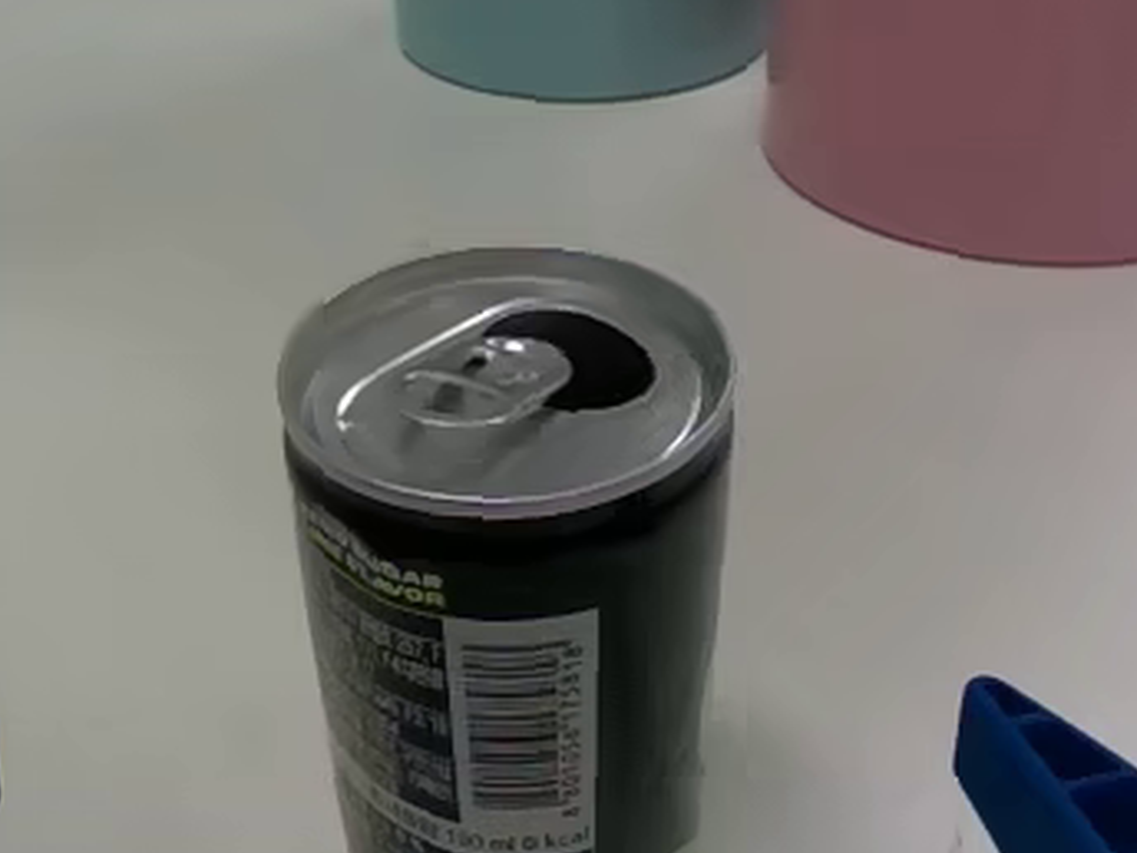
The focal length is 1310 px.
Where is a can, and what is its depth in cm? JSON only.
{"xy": [513, 533], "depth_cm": 13.0}
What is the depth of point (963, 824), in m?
0.21
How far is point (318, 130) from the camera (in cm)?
45.2
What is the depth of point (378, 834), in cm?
16.9
